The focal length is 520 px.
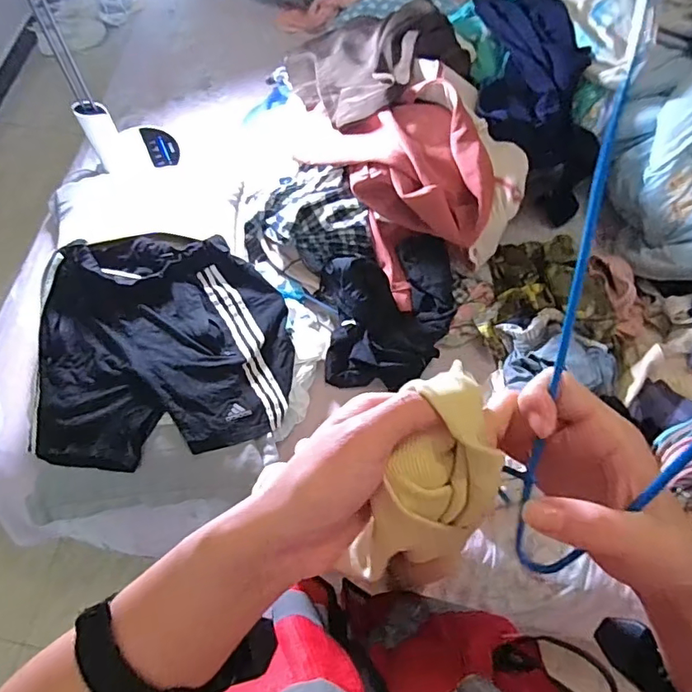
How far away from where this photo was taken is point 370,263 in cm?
95.3

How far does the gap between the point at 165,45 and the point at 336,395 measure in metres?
0.921

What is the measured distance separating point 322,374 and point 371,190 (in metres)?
0.359

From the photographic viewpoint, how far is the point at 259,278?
0.970 m

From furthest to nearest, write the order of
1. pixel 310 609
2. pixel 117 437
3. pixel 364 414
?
pixel 117 437 → pixel 310 609 → pixel 364 414

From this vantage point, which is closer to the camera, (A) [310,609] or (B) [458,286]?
(A) [310,609]

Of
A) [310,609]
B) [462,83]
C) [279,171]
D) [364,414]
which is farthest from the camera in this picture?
[279,171]

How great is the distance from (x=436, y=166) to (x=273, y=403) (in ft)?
1.671

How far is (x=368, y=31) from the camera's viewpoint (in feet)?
3.511

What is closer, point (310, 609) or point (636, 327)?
point (310, 609)

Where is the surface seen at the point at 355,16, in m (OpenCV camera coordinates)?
(0.019, -0.796, 1.260)

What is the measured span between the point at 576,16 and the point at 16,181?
1407 mm

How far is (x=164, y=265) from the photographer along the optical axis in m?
0.921

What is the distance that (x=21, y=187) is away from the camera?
140.9 centimetres

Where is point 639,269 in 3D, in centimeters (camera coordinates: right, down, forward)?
(58.6, -15.4, 107.4)

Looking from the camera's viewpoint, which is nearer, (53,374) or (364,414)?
(364,414)

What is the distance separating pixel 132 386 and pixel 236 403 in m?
0.173

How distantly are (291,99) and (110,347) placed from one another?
66.1 cm

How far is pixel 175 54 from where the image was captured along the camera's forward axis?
1215mm

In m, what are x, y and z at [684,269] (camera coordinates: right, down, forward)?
(0.625, -0.142, 0.998)

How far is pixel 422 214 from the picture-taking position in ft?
3.142

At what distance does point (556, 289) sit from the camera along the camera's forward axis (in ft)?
3.455

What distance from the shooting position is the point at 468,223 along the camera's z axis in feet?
3.128
